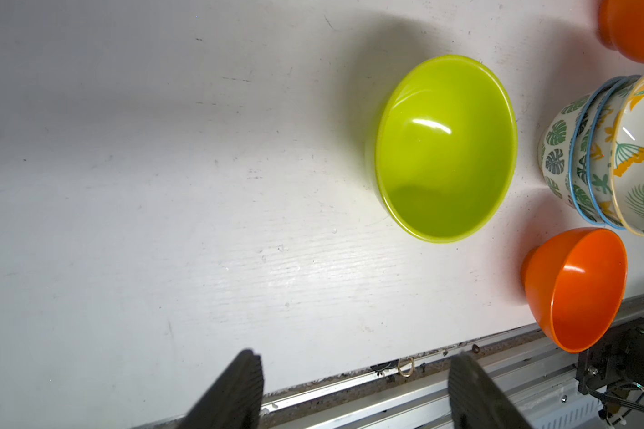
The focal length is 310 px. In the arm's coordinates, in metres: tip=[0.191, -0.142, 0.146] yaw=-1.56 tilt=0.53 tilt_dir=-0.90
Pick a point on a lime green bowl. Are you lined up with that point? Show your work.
Lime green bowl: pixel (445, 147)
Going straight down, the gripper lands at: (277, 240)
Offset right in the image ≈ 0.128 m
Offset up in the image ≈ 0.060 m
Image right, in the arm's axes = (cos(yaw), sin(yaw)) = (cos(-1.56), sin(-1.56)) = (0.011, -1.000)
Image up, in the arm's axes = (-sin(yaw), cos(yaw)) = (1.000, 0.011)
Move = offset right · image right + offset up · image up = 0.128 · (0.011, -1.000) + 0.060 · (1.000, 0.011) = (0.061, -0.127) m
Target = tip + move = (0.191, -0.142) + (0.061, -0.127) = (0.252, -0.269) m
Length of the move = √(0.061² + (-0.127)²) = 0.141 m
Lined up (within 0.02 m)? 0.141 ≥ 0.02, so no
